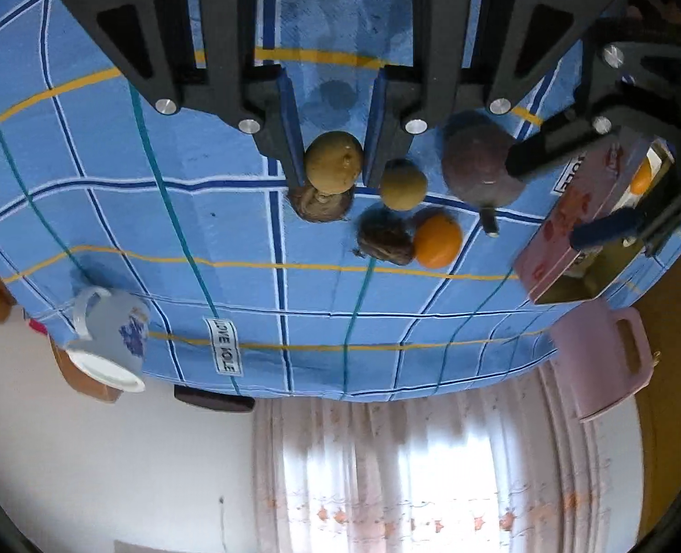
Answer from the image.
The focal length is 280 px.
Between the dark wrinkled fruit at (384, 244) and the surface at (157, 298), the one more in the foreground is the dark wrinkled fruit at (384, 244).
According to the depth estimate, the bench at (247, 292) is 0.253 metres from the camera.
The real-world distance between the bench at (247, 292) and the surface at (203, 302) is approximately 0.061 metres.
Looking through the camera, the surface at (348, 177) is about 0.110 metres away.
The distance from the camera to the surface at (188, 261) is 0.212 metres.
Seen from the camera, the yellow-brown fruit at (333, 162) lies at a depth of 0.105 metres.
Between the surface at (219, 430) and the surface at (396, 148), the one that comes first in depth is the surface at (396, 148).
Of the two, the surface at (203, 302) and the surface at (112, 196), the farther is the surface at (203, 302).
